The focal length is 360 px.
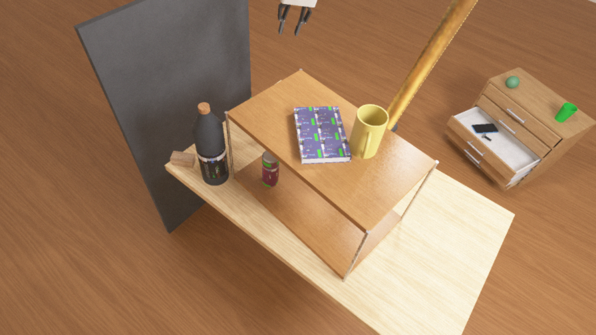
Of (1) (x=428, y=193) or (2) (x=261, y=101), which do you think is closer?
(2) (x=261, y=101)

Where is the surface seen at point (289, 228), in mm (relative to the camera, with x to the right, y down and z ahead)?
(-25, 187, 1085)

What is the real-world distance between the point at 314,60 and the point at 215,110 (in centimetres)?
147.7

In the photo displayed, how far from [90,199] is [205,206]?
24.17 inches

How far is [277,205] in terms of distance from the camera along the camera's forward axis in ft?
3.680

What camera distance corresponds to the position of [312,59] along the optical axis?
2837mm

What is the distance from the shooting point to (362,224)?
78.0 centimetres

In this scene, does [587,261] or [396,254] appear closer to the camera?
[396,254]

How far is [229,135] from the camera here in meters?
1.024

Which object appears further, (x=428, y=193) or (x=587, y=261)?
(x=587, y=261)

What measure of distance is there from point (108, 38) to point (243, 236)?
3.758 ft

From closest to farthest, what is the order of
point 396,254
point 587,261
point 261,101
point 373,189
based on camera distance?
1. point 373,189
2. point 261,101
3. point 396,254
4. point 587,261

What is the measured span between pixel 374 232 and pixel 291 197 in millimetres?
279

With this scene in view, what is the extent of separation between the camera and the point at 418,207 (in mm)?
1179

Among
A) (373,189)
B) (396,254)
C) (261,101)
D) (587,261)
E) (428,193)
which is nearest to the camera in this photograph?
(373,189)

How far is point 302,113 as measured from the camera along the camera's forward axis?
0.947 m

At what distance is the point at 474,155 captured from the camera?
7.076 feet

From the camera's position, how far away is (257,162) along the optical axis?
1220 mm

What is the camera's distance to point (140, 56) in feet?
3.672

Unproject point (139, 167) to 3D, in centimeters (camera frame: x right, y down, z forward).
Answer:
(-62.2, 0.1, 139.9)

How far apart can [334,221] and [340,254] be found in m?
0.109

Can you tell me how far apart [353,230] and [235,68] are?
88.2 centimetres

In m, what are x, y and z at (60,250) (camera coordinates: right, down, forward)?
(-1.157, 0.404, 1.739)
